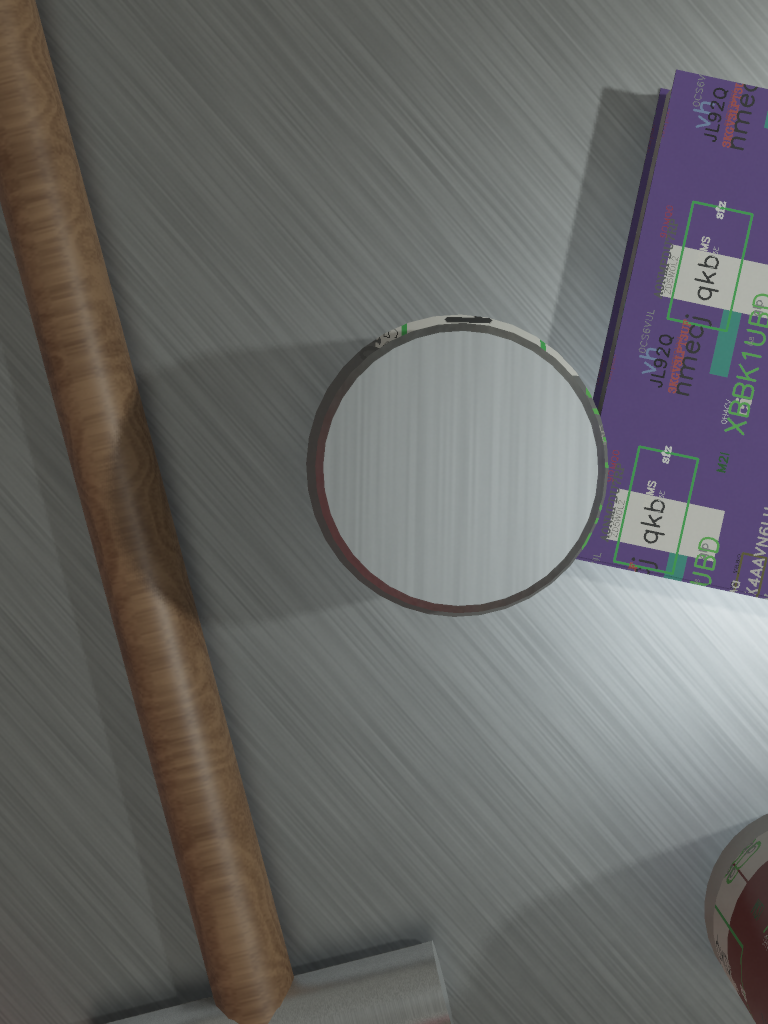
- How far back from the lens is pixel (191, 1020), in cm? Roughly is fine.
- about 51 cm
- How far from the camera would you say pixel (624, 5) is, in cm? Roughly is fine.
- about 51 cm
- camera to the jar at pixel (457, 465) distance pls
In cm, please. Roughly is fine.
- about 41 cm
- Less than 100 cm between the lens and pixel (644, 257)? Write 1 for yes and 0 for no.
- 1
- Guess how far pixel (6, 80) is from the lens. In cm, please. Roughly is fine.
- about 49 cm
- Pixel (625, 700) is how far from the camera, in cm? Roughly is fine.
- about 52 cm
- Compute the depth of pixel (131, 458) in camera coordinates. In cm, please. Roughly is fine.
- about 50 cm
